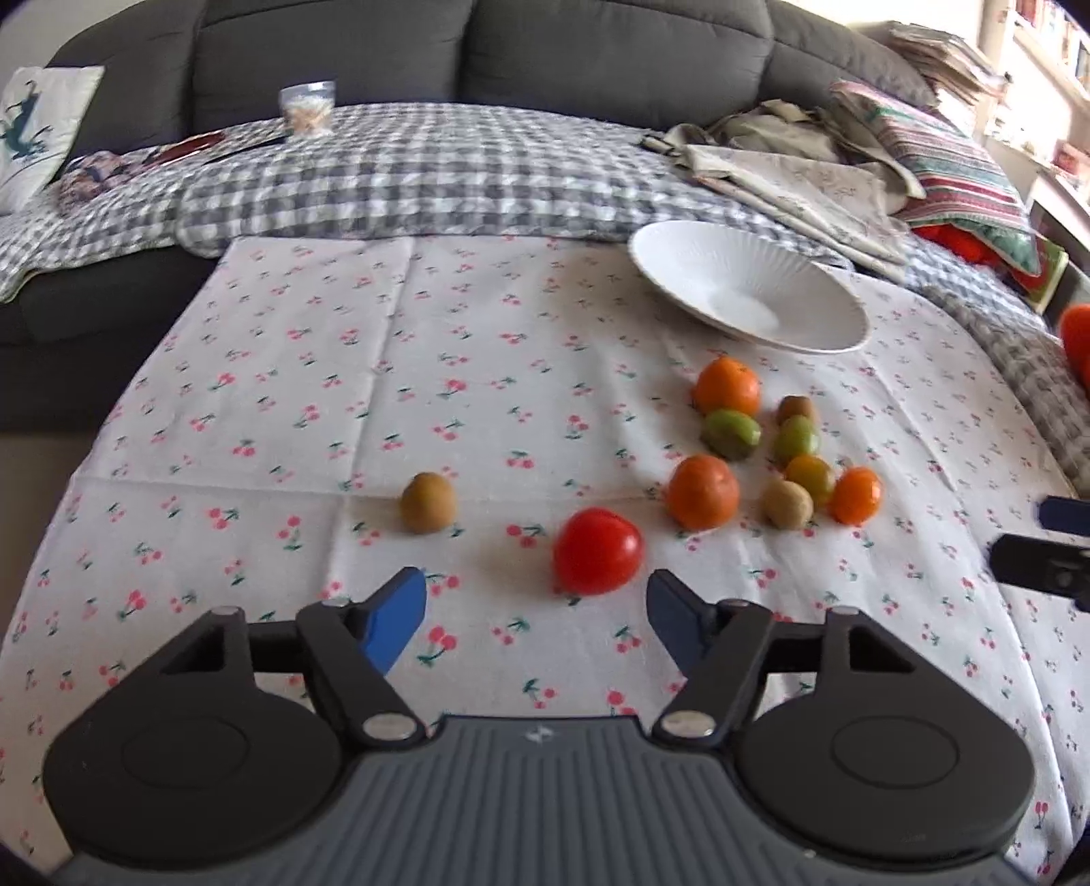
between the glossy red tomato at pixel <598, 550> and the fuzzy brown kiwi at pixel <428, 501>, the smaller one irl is the fuzzy brown kiwi.
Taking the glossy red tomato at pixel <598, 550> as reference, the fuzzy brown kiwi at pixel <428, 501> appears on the left side in the photo.
